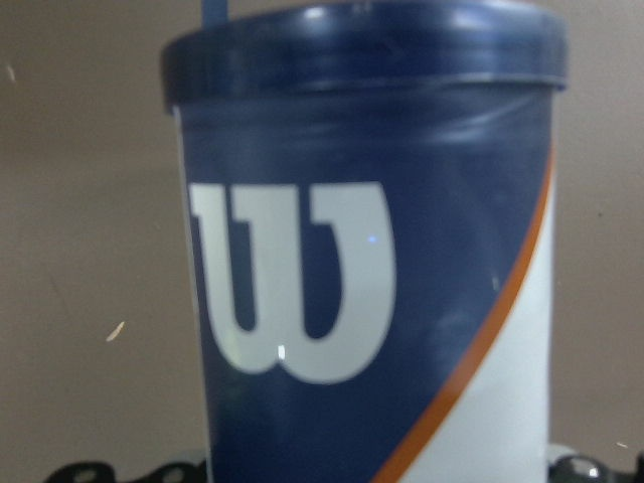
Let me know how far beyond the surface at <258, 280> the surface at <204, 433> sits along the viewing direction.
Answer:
Approximately 2.7 inches
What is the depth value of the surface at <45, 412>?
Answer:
Approximately 7.0 inches
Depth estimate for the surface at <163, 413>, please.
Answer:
Approximately 7.3 inches
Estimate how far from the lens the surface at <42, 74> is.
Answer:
Approximately 6.7 inches
